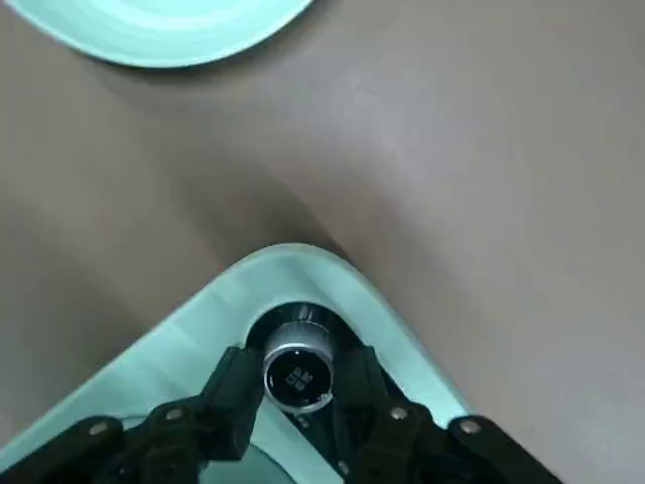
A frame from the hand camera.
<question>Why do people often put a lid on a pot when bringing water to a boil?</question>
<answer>A lid keeps the heat in, so the water boils sooner.</answer>
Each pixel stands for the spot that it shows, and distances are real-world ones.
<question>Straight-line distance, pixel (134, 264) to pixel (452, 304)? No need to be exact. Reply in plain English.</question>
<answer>Approximately 0.19 m.</answer>
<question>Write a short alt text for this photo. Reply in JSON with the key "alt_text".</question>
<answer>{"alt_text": "A black gripper around a silver-rimmed knob on a mint green object, seen from above on a plain brownish surface"}</answer>
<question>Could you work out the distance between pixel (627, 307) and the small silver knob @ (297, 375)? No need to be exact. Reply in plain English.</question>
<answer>Approximately 0.20 m.</answer>
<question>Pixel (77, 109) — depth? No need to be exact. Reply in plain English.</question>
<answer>Somewhere near 0.21 m.</answer>
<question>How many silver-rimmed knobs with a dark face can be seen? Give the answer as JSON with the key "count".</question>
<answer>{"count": 1}</answer>
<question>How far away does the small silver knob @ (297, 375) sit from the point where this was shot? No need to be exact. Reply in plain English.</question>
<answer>It's roughly 0.16 m from the lens.</answer>
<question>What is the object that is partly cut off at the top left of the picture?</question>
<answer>It is a round, pale green item that looks like a plate or dish.</answer>
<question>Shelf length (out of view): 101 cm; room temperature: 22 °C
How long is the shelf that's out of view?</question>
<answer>101 cm</answer>
